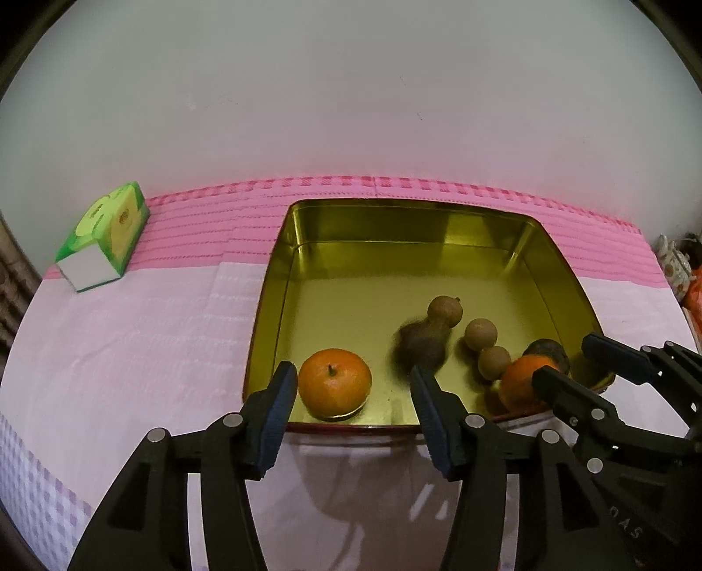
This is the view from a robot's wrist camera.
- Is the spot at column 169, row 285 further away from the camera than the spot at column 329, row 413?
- yes
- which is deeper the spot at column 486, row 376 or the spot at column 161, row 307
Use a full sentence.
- As for the spot at column 486, row 376 and the spot at column 161, row 307, the farther away is the spot at column 161, row 307.
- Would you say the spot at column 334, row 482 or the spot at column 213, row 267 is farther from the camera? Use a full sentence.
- Comparing the spot at column 213, row 267 and the spot at column 334, row 482, the more distant object is the spot at column 213, row 267.
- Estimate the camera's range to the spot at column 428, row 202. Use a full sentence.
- The depth of the spot at column 428, row 202 is 217 millimetres.
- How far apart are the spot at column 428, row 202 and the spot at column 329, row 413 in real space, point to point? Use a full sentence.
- Going straight from the spot at column 428, row 202 to the spot at column 329, row 413 covers 183 millimetres.
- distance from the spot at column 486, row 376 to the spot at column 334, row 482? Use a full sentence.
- The actual distance between the spot at column 486, row 376 and the spot at column 334, row 482 is close to 116 millimetres.
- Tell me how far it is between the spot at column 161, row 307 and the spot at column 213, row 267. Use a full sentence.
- The actual distance between the spot at column 161, row 307 and the spot at column 213, row 267 is close to 65 millimetres.
